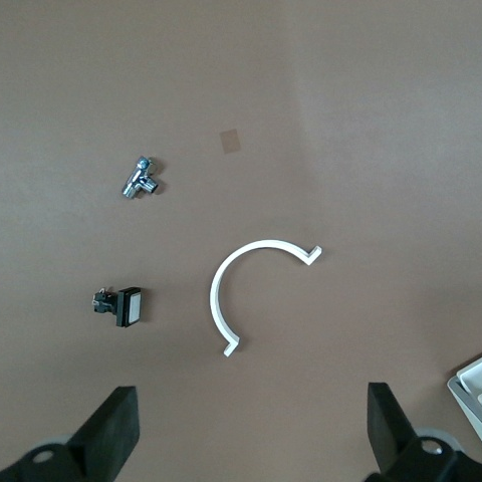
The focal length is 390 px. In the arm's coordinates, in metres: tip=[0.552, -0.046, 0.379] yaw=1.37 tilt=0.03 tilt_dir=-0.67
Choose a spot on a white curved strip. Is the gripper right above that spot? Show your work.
White curved strip: pixel (216, 291)
Going straight down, the gripper lands at: (276, 257)
Gap right in the image ~ -0.084 m
Gap up in the image ~ -0.044 m
Image right, in the arm's axes = (cos(yaw), sin(yaw)) = (cos(1.37), sin(1.37)) = (0.199, 0.980)
Image up, in the arm's axes = (-sin(yaw), cos(yaw)) = (-0.980, 0.199)
Move = gap right * image right + gap up * image up = -0.084 * (0.199, 0.980) + (-0.044) * (-0.980, 0.199) = (0.026, -0.091) m
Target = tip + move = (0.552, -0.046) + (0.026, -0.091) = (0.578, -0.137) m
Length of the move = sqrt(0.026**2 + (-0.091)**2) = 0.095 m
Lined up (within 0.02 m)? 0.095 >= 0.02, so no
